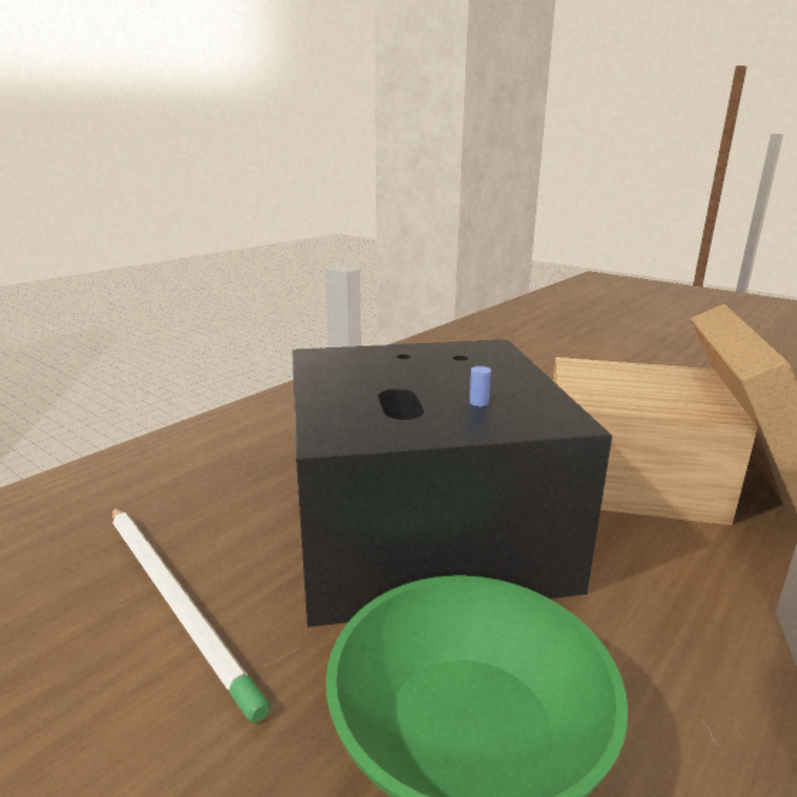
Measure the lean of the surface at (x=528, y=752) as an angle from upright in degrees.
90
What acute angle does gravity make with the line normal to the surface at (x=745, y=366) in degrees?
31
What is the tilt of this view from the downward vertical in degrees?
67
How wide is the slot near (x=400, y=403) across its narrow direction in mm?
15
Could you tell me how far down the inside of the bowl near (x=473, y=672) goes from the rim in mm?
20
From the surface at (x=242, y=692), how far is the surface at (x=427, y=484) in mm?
85
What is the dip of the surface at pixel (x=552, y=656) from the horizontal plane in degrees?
51
